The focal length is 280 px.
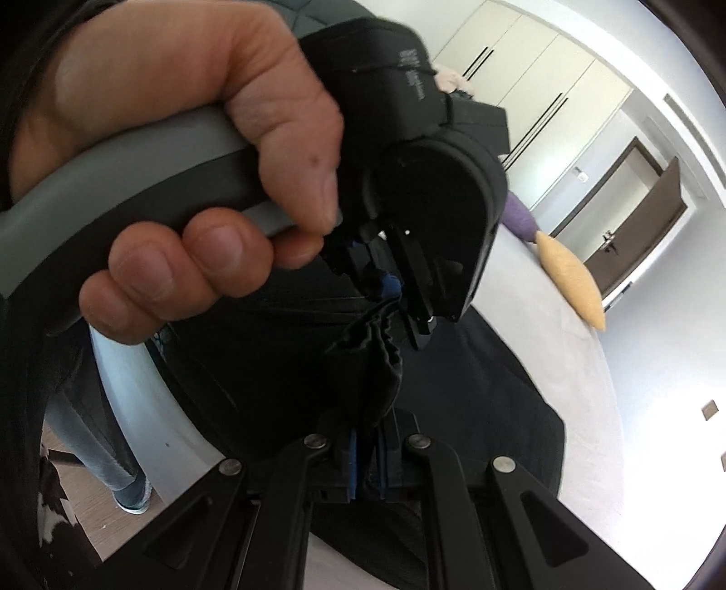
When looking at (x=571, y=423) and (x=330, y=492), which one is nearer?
(x=330, y=492)

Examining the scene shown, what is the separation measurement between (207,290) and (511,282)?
57.9 centimetres

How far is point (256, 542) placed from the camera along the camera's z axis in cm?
4.0

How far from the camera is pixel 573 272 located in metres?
0.801

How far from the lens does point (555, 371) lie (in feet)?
1.259

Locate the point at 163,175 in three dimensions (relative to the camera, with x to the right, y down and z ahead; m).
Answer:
(-0.047, -0.032, 0.049)

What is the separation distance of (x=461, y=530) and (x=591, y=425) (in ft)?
1.662

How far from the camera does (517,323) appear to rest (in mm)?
407

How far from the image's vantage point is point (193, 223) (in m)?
0.054

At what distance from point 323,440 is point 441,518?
44 mm

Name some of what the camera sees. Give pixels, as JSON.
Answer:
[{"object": "door", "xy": [635, 213]}]

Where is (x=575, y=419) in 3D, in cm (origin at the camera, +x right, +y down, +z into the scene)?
(33.6, 16.9, 32.4)

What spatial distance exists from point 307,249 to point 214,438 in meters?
0.112

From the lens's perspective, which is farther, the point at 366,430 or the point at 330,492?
the point at 366,430

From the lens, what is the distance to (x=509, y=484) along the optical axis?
56 millimetres

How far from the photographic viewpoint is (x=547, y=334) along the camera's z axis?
0.454 meters

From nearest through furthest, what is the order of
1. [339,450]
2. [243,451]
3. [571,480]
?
1. [339,450]
2. [243,451]
3. [571,480]

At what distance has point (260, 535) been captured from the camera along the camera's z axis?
0.138 feet
